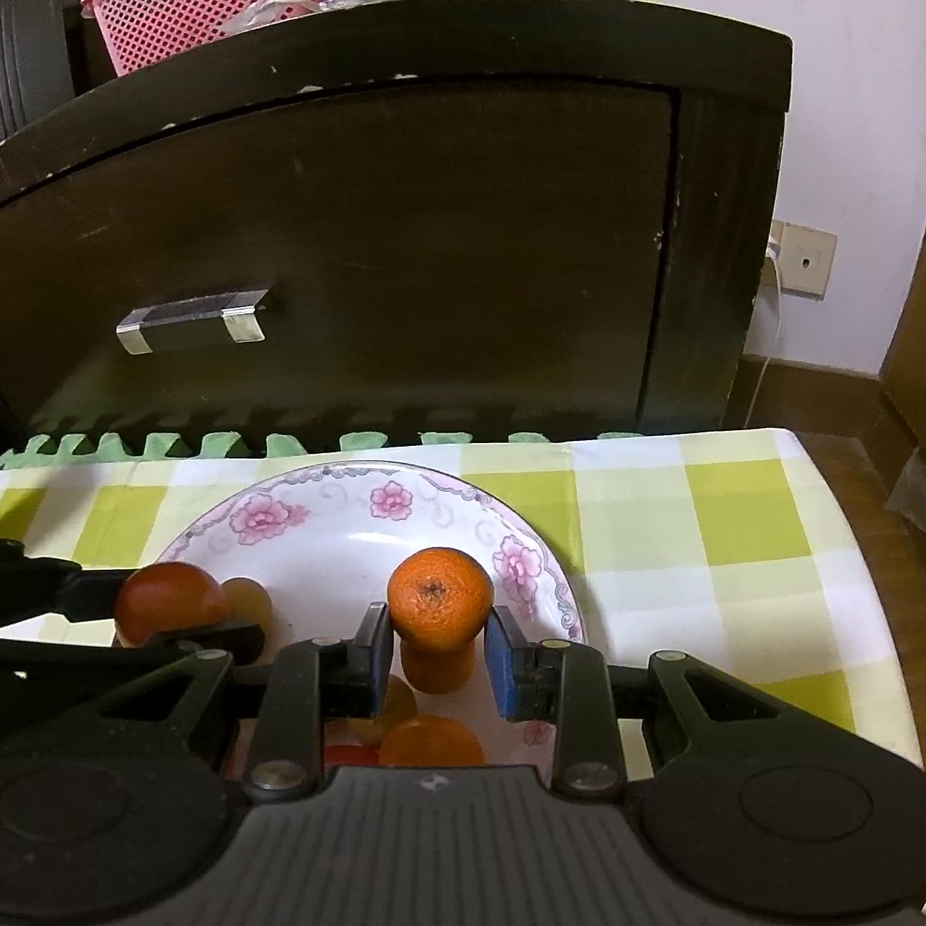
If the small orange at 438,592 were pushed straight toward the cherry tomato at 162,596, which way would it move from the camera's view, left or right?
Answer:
Left.
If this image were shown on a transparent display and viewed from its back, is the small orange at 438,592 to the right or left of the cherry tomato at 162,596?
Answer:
Left.
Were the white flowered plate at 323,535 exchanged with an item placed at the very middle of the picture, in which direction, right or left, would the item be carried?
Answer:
Left.
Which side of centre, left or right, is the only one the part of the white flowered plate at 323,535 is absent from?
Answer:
Right.
